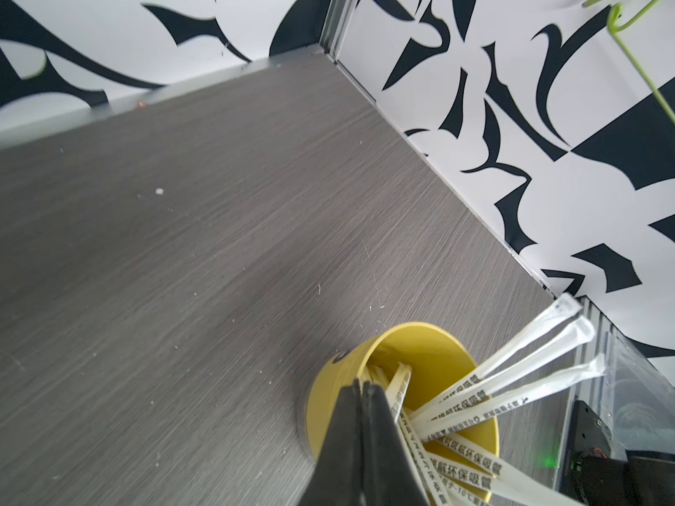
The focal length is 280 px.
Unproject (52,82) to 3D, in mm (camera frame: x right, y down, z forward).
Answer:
(-291, -164, 305)

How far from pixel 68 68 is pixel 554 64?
61.5 cm

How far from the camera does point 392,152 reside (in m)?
0.512

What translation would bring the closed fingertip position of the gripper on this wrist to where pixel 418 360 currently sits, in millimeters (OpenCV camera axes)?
(64, 40, 147)

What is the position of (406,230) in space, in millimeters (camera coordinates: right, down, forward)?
(114, -36, 451)

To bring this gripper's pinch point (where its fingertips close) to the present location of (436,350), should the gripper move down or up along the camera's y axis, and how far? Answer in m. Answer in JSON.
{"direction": "down", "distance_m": 0.026}

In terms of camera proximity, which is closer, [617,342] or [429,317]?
[429,317]

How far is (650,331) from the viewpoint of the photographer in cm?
51.1

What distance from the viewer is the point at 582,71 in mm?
377

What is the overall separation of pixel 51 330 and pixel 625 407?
0.797 m

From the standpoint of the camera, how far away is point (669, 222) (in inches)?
15.91

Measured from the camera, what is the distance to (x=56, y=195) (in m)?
0.298

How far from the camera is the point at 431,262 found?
444 millimetres

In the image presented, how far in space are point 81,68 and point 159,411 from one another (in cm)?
33.7

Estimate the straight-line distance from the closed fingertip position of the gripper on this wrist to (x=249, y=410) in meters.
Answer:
0.229

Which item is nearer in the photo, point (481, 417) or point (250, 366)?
point (481, 417)

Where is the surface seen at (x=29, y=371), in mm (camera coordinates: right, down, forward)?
(-242, 87, 245)

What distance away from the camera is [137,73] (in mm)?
355

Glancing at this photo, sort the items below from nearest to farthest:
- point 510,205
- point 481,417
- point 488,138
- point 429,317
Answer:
point 481,417, point 429,317, point 488,138, point 510,205

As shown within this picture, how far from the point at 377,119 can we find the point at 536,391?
481 mm

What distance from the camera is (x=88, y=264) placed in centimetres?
28.6

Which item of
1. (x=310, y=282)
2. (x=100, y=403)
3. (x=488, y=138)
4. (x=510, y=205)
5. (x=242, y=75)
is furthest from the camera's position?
(x=510, y=205)

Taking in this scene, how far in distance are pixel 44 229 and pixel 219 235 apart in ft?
0.487

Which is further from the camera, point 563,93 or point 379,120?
point 379,120

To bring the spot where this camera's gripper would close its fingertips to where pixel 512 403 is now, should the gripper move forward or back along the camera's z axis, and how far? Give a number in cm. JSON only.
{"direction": "forward", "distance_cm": 9.2}

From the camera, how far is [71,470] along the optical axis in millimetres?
233
